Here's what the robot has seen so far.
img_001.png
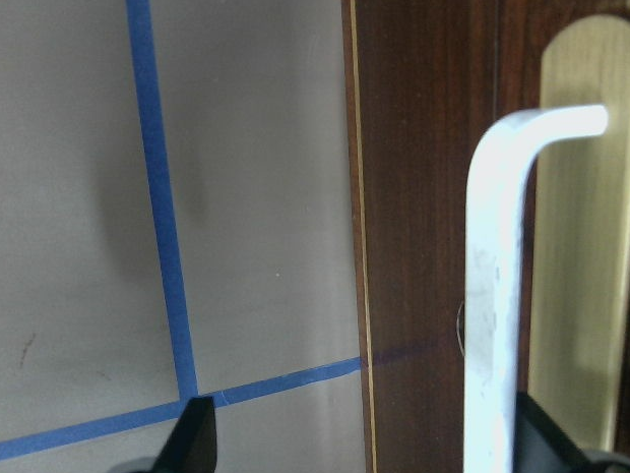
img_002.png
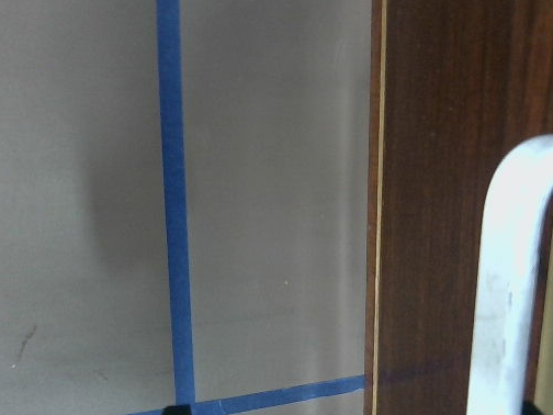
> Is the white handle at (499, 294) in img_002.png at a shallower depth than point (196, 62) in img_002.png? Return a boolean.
true
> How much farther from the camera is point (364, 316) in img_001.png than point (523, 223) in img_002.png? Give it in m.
0.160
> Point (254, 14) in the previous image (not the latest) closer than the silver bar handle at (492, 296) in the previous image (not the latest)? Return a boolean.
false
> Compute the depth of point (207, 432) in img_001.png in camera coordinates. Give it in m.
0.136
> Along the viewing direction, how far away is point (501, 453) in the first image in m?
0.125
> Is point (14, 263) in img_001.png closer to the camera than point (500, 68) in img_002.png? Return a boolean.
false
